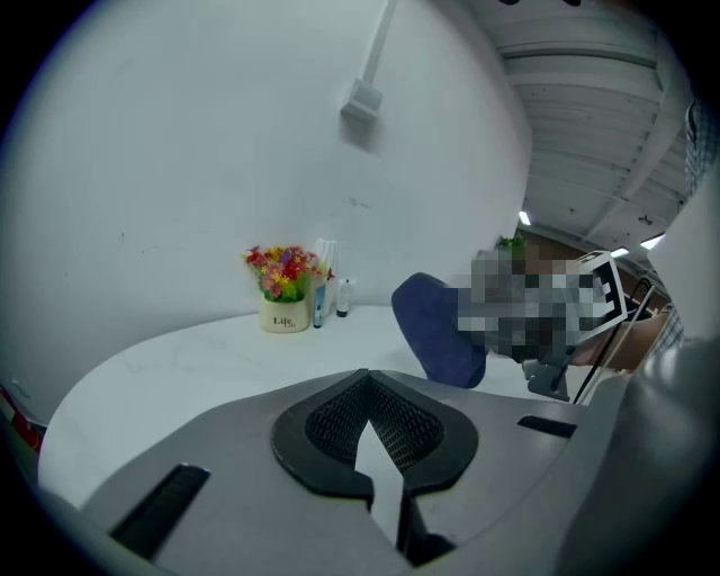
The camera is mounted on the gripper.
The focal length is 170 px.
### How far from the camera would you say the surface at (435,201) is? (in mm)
596 millimetres

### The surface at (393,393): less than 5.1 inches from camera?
yep

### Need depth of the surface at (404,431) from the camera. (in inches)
2.7 inches

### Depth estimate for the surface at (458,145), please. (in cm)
52.6 centimetres

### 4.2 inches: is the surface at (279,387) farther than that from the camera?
yep

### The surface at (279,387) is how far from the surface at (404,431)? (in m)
0.268 metres

